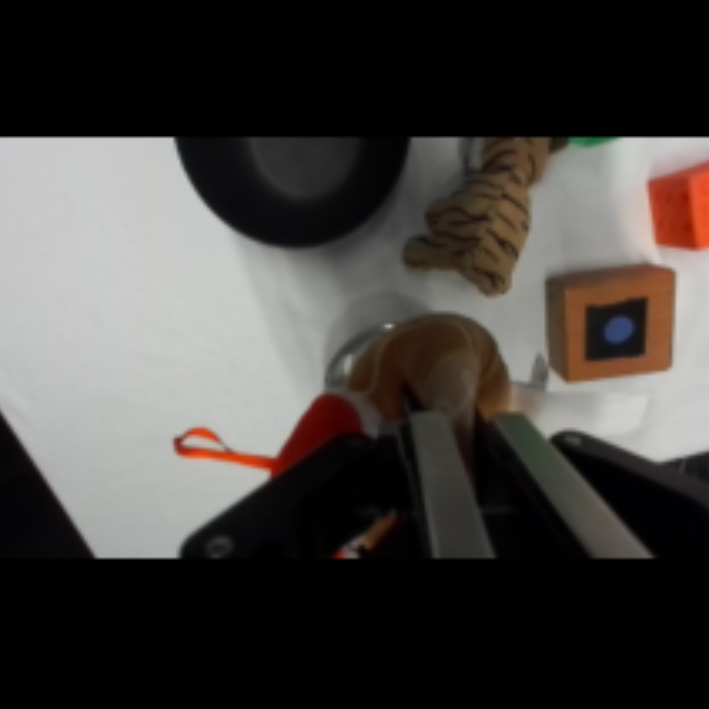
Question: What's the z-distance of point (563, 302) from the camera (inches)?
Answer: Somewhere near 13.6 in.

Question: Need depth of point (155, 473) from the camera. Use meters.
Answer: Around 0.476 m.

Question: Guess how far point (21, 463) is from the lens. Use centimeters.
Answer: I'd estimate 50.1 cm.

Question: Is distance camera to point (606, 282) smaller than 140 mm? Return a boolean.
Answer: false

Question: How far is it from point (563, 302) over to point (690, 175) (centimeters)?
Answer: I'd say 12.4 cm.

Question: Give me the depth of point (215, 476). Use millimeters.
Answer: I'd say 472 mm.

